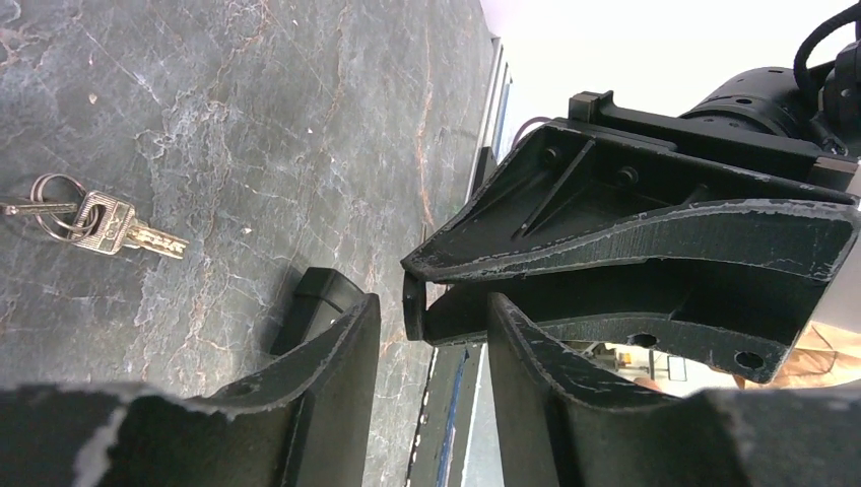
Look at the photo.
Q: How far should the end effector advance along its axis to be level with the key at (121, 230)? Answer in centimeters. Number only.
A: 1.7
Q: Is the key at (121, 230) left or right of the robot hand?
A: left
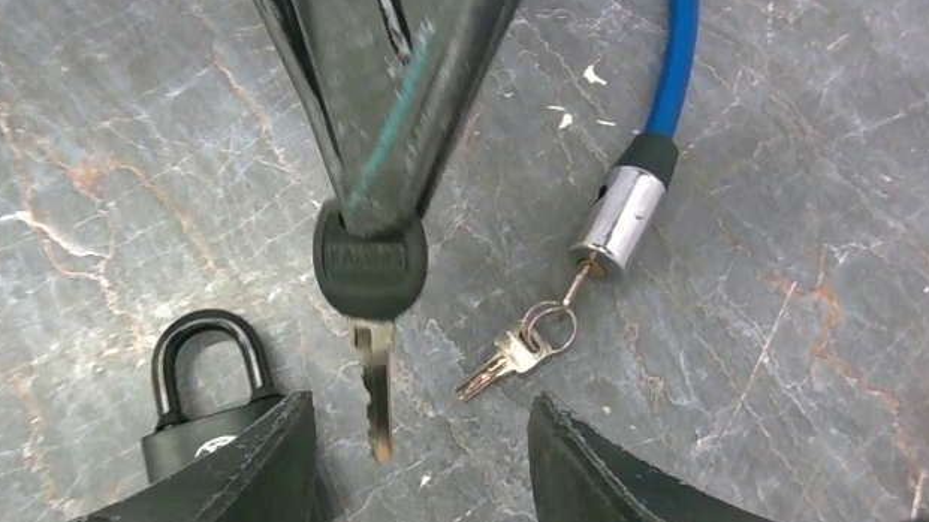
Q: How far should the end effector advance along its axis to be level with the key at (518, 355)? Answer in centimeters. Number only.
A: 6.9
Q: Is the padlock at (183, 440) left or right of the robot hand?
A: left
